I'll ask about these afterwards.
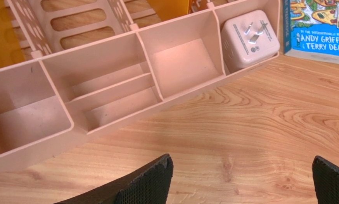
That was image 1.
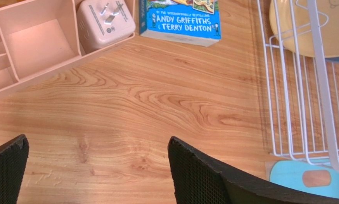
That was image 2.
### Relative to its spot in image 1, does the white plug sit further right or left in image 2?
left

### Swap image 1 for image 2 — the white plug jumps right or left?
left

